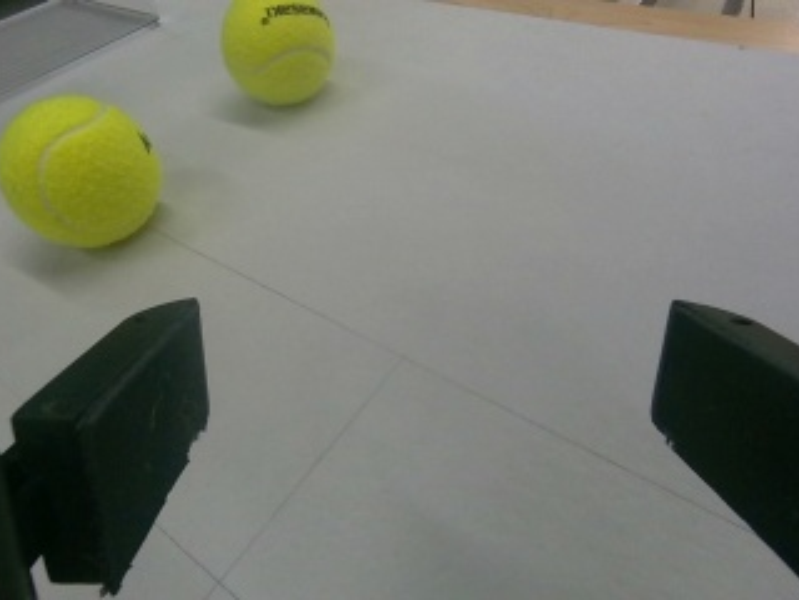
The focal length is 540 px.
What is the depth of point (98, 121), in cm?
22.9
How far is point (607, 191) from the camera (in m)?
0.25
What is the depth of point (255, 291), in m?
0.23
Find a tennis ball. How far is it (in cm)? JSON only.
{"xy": [81, 171], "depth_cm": 22.2}
